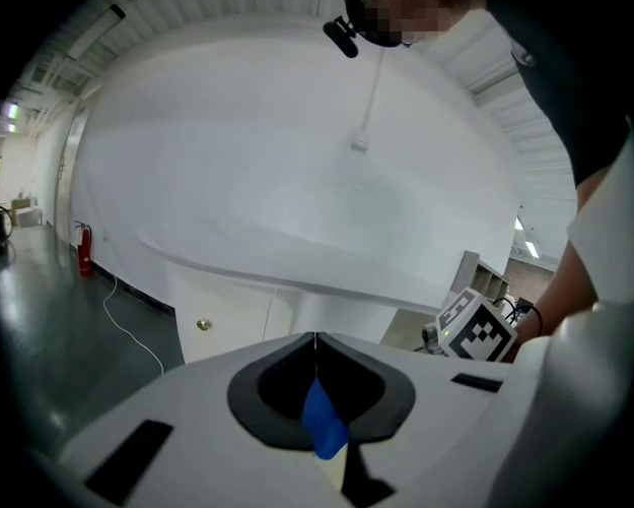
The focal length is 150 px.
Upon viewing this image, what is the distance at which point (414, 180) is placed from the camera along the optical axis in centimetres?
75.0

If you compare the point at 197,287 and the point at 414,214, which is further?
the point at 414,214

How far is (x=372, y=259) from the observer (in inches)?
32.49

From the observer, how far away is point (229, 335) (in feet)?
0.995

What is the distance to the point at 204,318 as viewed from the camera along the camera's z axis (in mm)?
274

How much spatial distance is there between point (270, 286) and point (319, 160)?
0.690 m

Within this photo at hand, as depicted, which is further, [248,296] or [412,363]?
[248,296]

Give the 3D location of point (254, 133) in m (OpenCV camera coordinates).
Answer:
(-0.309, -0.602, 0.619)

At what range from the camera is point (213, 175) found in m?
0.641

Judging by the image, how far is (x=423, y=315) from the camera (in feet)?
1.416

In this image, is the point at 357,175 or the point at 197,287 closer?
the point at 197,287

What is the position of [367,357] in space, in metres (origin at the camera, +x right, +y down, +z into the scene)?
(0.028, 0.055, 0.071)

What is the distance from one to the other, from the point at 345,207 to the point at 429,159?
64.3cm

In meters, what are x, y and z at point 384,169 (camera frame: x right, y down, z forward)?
(0.363, -0.453, 0.724)

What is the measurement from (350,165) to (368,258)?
19.74 inches

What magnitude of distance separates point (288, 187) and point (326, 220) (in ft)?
0.809

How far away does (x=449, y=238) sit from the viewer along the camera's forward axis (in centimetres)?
85.0

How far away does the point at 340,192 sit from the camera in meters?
0.732

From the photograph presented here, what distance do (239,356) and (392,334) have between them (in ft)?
2.077

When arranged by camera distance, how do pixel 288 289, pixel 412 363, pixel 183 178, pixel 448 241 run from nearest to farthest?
pixel 412 363, pixel 288 289, pixel 183 178, pixel 448 241

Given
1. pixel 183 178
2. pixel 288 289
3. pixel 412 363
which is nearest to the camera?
pixel 412 363

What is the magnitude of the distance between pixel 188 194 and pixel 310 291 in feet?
2.858

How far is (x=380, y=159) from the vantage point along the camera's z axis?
0.711 m
